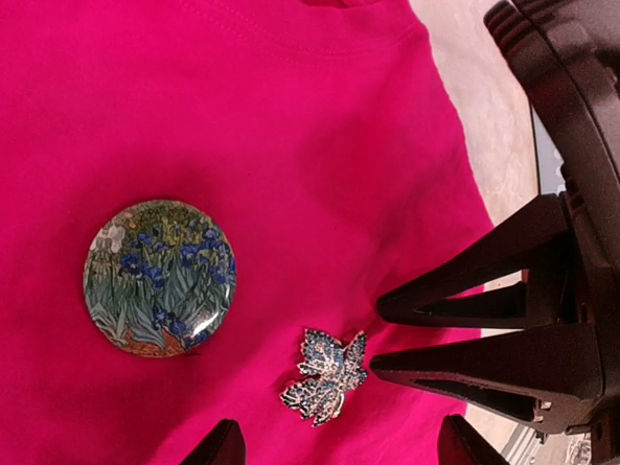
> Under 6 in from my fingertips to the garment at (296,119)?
Yep
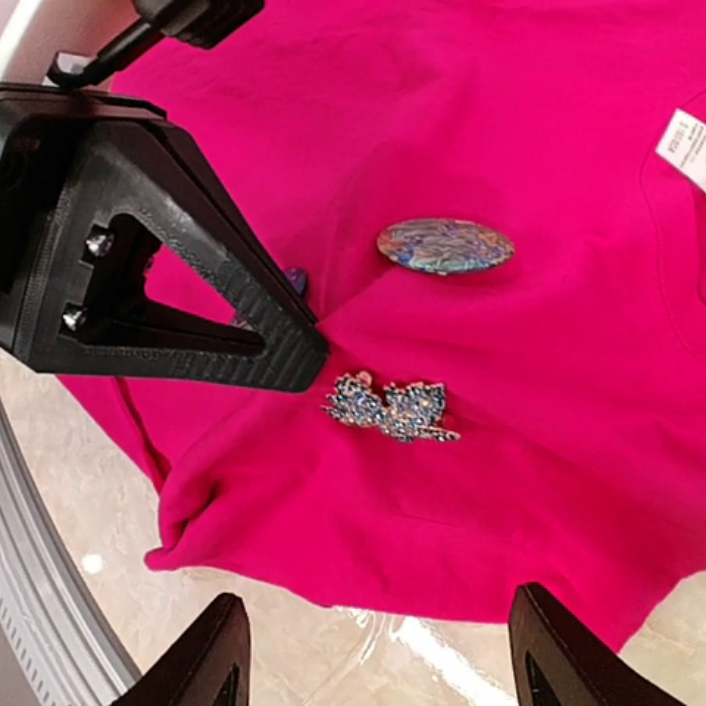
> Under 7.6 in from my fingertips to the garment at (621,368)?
Yep
